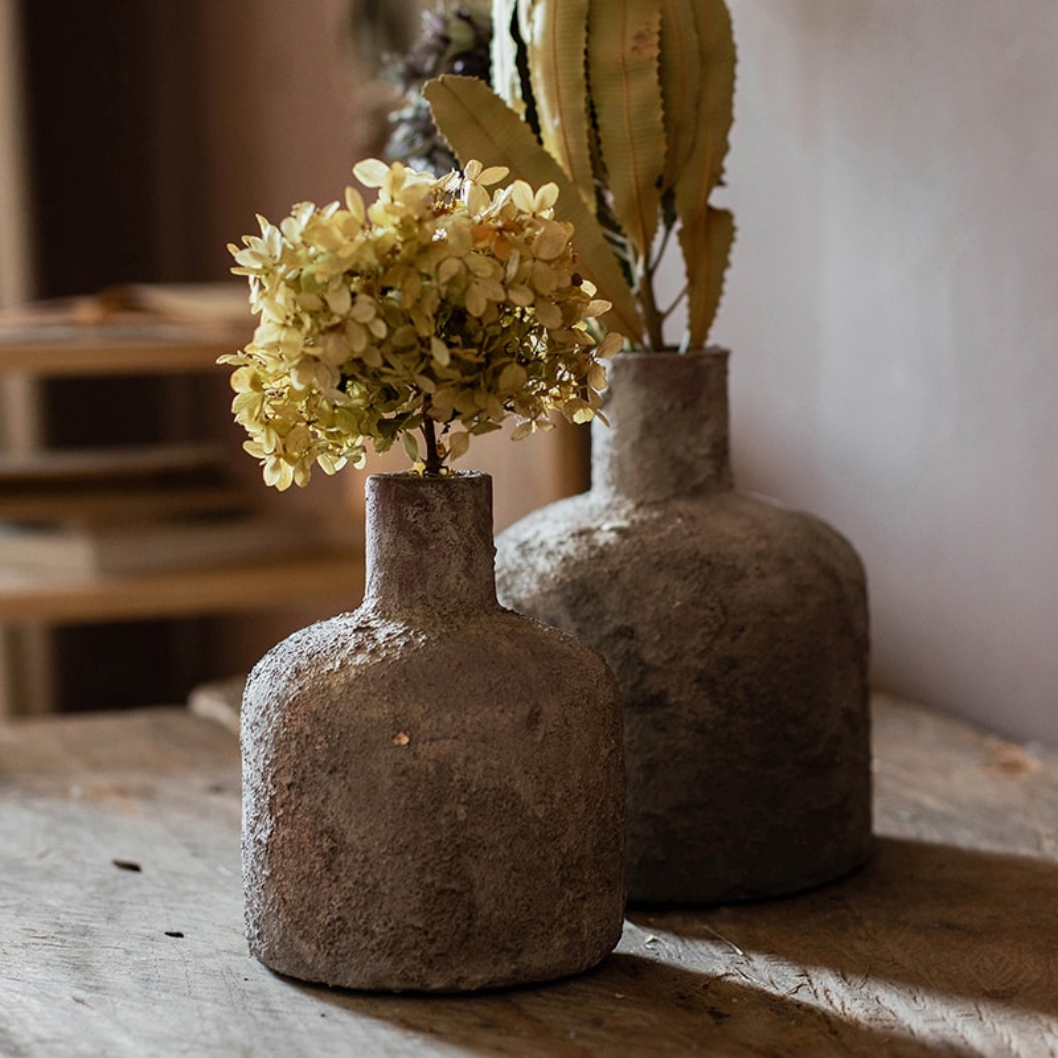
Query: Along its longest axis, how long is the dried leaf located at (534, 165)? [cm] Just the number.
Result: 15.1
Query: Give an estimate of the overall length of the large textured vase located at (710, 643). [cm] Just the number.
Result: 26.4
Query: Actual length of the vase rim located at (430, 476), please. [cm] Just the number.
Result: 5.3
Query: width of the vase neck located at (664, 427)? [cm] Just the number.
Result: 6.6
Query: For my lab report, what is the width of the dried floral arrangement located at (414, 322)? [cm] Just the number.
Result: 15.1
